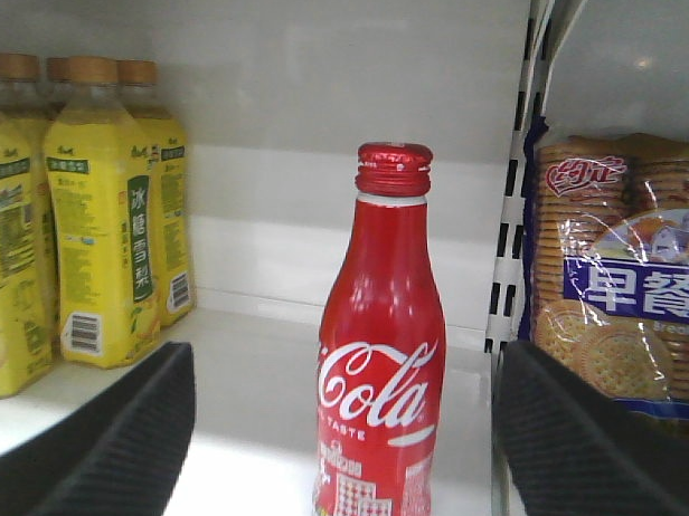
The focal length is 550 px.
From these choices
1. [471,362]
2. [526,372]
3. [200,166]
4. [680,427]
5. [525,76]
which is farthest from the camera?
[200,166]

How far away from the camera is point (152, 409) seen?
95 mm

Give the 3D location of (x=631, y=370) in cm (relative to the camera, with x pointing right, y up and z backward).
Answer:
(16.7, -6.5, -32.5)

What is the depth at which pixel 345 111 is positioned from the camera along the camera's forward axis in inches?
17.15

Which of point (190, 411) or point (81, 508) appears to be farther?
point (190, 411)

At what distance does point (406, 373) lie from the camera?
0.670 ft

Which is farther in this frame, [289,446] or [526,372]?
[289,446]

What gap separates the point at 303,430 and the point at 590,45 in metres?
0.31

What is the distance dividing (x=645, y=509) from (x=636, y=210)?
29.6 centimetres

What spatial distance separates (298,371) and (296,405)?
48mm

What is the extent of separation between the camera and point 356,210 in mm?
208

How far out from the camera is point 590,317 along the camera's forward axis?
33.1 centimetres

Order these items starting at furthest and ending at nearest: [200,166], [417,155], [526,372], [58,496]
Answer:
[200,166] → [417,155] → [526,372] → [58,496]

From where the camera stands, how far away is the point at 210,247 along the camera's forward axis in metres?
0.50

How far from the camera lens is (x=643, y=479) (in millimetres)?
69

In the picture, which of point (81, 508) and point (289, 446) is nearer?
point (81, 508)

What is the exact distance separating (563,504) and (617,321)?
0.27 metres

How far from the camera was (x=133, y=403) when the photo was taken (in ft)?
0.29

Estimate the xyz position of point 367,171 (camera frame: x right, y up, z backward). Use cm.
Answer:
(0.8, 3.2, -19.9)

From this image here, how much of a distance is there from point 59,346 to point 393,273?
316 millimetres

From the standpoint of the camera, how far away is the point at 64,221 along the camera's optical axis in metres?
0.38

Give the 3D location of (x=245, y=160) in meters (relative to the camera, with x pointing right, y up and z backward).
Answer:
(-0.085, 0.084, -0.471)

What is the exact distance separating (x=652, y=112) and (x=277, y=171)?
280 millimetres
